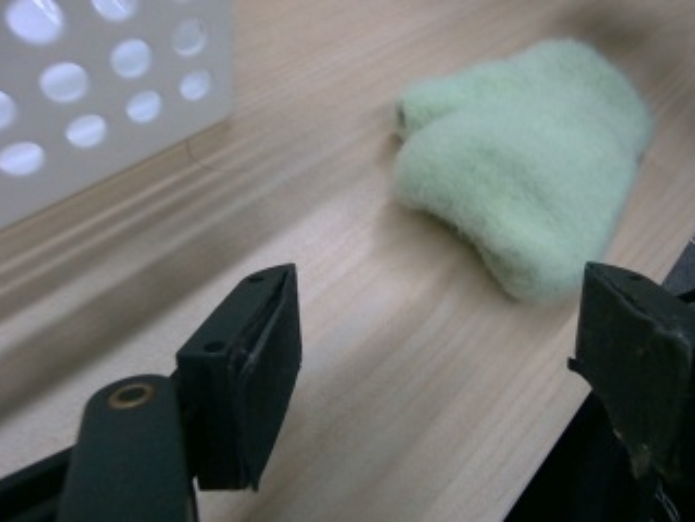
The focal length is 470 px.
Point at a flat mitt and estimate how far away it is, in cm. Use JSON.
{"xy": [531, 172], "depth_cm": 14.0}
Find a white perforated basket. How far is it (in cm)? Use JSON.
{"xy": [74, 98], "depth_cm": 10.4}
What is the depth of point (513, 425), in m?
0.130
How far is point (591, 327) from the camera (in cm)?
9.2
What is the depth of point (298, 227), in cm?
14.1
